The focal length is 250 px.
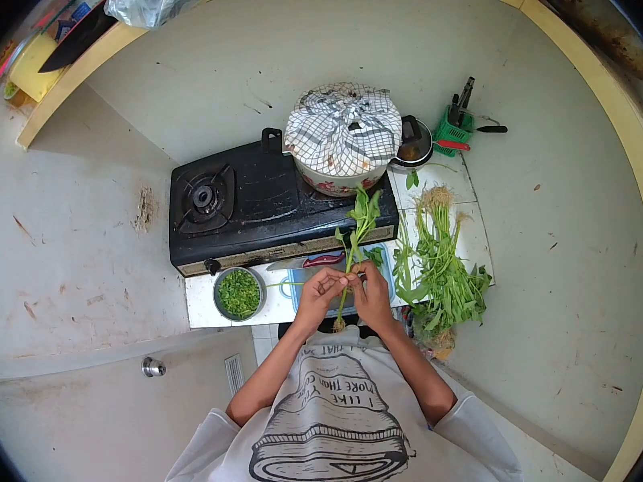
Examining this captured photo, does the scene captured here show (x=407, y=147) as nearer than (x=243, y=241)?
No

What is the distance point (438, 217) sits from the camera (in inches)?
28.69

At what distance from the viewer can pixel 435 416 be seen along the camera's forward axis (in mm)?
340

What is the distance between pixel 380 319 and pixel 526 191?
1.786ft

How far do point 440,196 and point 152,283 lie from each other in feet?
3.096

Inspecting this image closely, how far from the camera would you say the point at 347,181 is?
20.85 inches

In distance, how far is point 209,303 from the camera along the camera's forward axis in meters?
0.752

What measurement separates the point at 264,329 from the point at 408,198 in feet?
4.117

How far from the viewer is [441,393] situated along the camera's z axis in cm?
35.8

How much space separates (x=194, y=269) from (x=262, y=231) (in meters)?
0.270

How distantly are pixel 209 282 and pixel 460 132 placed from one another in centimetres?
97.5

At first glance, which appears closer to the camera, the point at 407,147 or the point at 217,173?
the point at 217,173

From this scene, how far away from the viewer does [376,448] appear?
20.0 cm

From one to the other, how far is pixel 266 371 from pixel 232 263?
39.0 cm

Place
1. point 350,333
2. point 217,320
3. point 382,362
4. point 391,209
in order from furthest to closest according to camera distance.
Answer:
point 217,320
point 391,209
point 350,333
point 382,362

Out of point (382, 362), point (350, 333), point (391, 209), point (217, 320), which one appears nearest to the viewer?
point (382, 362)

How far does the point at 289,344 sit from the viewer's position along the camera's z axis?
42.2 centimetres

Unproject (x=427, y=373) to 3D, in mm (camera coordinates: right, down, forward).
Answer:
(202, 250, 390)

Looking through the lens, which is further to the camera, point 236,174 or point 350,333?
point 236,174

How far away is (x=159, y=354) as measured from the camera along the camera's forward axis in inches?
25.56

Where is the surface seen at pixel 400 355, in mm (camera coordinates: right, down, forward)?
(151, 220, 420)

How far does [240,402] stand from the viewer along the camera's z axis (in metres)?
0.374

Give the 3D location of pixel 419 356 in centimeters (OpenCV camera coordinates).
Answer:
(18.7, 22.0, 41.2)
